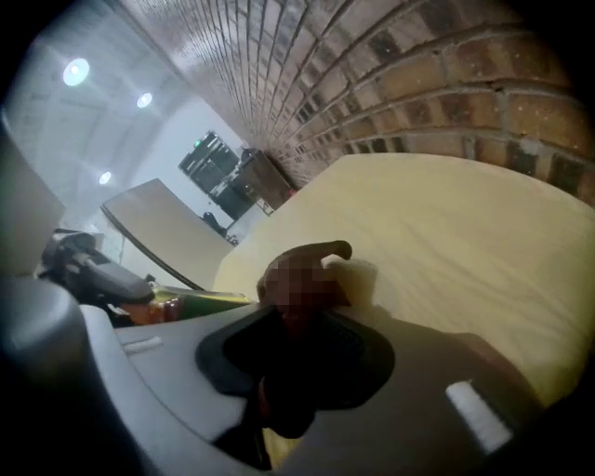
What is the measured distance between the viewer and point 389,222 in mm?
160

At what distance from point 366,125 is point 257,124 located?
1.183 m

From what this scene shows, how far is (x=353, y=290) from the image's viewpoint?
0.134 metres

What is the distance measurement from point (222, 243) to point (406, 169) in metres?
2.104

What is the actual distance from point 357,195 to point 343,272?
153 mm

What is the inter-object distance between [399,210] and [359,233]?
0.062 metres

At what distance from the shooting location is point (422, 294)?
8.9 centimetres

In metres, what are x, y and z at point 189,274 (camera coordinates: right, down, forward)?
(-1.105, 0.427, 1.164)

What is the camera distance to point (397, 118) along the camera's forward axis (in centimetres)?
18.7

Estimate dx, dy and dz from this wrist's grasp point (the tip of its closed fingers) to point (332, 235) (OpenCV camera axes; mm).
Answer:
(58, -48, 107)

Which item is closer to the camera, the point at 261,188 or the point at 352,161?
the point at 352,161

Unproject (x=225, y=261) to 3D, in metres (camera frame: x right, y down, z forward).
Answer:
(-0.271, 0.108, 0.473)

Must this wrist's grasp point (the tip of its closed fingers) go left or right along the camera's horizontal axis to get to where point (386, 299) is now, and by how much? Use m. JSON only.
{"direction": "right", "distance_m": 0.085}

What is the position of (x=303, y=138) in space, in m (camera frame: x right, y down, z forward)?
(0.020, -0.450, 0.597)

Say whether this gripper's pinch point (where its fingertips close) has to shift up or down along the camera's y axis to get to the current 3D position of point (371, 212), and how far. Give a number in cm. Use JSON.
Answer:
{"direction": "up", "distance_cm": 8.2}

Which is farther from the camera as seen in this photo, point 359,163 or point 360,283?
point 359,163

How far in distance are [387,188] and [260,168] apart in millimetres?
1702

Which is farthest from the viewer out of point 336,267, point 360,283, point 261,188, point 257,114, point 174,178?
point 174,178

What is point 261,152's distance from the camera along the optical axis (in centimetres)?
156.8

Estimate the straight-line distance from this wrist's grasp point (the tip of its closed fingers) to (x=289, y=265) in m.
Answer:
0.027

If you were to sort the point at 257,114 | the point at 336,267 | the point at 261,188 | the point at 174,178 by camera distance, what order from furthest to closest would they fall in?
the point at 174,178 > the point at 261,188 > the point at 257,114 > the point at 336,267

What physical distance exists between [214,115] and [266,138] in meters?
4.479

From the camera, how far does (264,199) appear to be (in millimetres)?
1858

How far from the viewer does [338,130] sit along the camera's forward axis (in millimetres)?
363

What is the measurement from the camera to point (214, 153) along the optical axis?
4001 mm

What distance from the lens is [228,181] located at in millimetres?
4510

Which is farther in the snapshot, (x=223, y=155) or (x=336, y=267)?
(x=223, y=155)
